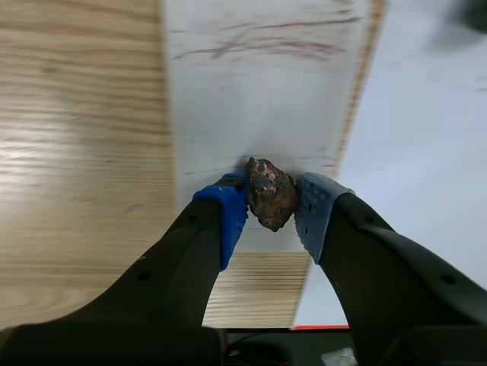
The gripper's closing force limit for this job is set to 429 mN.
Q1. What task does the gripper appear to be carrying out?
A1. Streak-testing a mineral

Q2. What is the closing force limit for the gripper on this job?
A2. The closing force limit is 429 mN.

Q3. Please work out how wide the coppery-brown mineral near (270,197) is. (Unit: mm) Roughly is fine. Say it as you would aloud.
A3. Twenty-one millimetres

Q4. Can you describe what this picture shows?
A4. A black gripper with blue-covered fingertips holds a small brown rock over a white plate with dark reddish streaks, on a wood-grain surface.

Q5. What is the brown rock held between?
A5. The gripper's two fingertips

